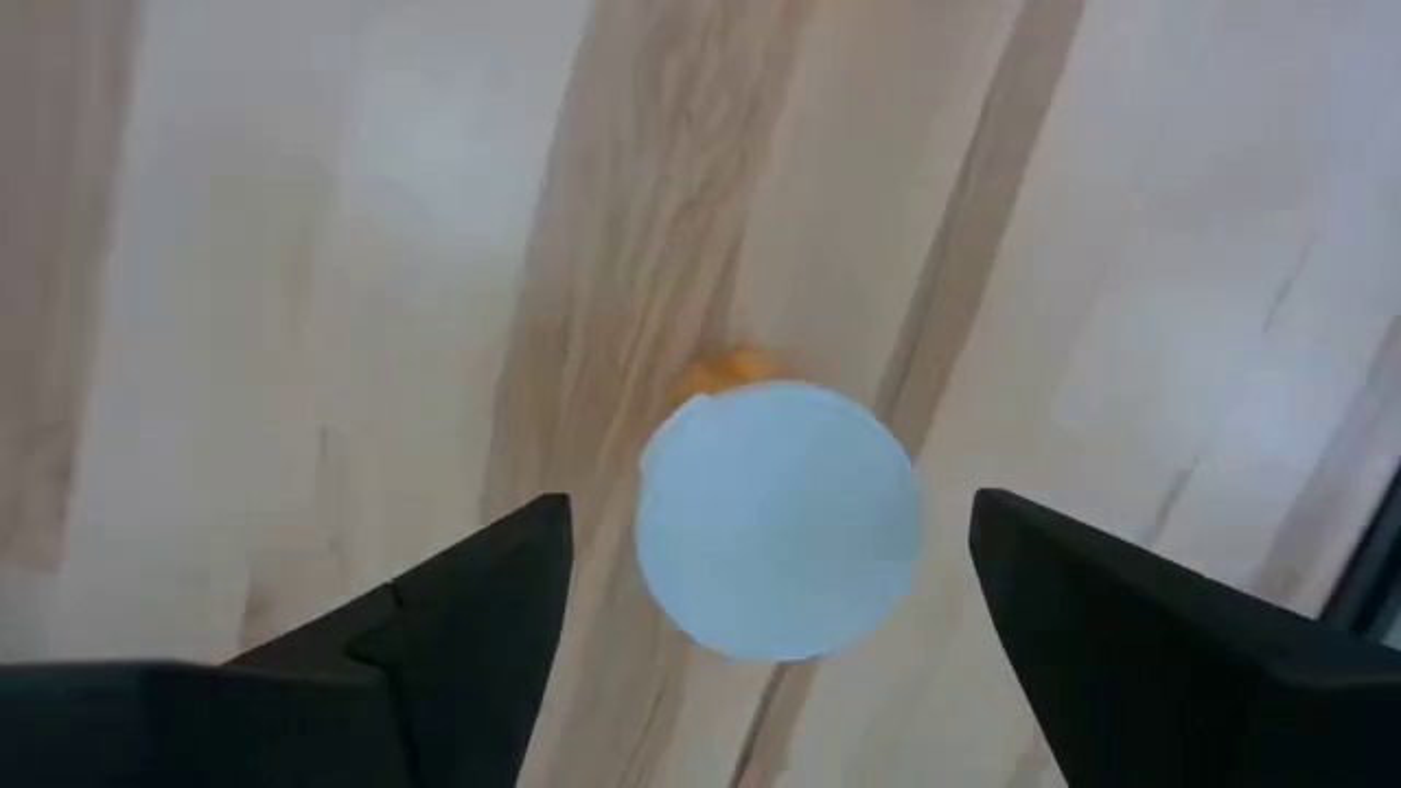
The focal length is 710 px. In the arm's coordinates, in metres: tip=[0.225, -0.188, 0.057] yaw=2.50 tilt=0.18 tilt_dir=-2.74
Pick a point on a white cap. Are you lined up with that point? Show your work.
White cap: at (780, 522)
Where the gripper would land: (768, 513)
Gap right in the picture ≈ 0.001 m
Gap up in the picture ≈ -0.002 m
Picture right, in the arm's axes = (cos(yaw), sin(yaw)) = (cos(2.50), sin(2.50)) = (-0.801, 0.598)
Picture up, in the arm's axes = (-sin(yaw), cos(yaw)) = (-0.598, -0.801)
Move = gap right × picture right + gap up × picture up = 0.001 × (-0.801, 0.598) + (-0.002) × (-0.598, -0.801) = (0.000, 0.002) m
Goal = tip + move = (0.225, -0.188) + (0.000, 0.002) = (0.225, -0.186) m
Length of the move = √(0.000² + 0.002²) = 0.002 m
Lined up (within 0.02 m)? 0.002 < 0.02, so yes
